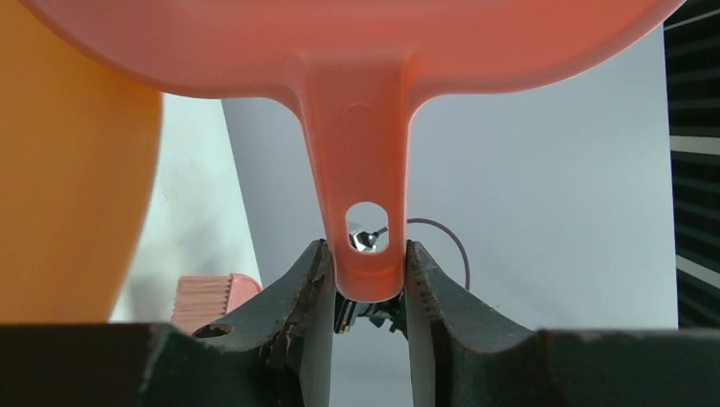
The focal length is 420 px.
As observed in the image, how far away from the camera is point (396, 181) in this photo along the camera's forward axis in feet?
0.359

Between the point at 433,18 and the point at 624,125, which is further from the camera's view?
the point at 624,125

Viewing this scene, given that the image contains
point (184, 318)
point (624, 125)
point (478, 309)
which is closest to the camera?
point (478, 309)

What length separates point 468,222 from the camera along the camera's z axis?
0.750 metres

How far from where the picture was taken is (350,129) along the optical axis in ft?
0.332

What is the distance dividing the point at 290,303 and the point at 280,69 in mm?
52

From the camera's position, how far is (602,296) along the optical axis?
0.771 m

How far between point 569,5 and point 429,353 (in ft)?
0.267

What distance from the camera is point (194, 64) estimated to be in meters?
0.100

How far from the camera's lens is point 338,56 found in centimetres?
9.4

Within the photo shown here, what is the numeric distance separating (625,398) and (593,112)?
31.02 inches

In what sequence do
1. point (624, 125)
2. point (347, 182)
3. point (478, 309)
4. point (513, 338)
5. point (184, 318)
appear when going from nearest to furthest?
1. point (513, 338)
2. point (478, 309)
3. point (347, 182)
4. point (184, 318)
5. point (624, 125)

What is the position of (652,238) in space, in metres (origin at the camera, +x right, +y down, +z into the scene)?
(0.531, 0.063, 0.743)

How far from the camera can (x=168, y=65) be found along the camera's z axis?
9.8 cm

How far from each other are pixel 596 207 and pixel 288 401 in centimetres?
79.8

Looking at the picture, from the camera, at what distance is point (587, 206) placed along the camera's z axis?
0.735 meters

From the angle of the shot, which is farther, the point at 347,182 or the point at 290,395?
the point at 347,182

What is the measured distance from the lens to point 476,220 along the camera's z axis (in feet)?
2.458

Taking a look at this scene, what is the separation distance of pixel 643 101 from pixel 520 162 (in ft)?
0.749

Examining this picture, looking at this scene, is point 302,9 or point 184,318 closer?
point 302,9

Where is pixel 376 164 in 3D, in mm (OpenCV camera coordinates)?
(4, -10, 107)

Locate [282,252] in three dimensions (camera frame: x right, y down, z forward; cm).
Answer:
(-14.4, 9.1, 79.3)
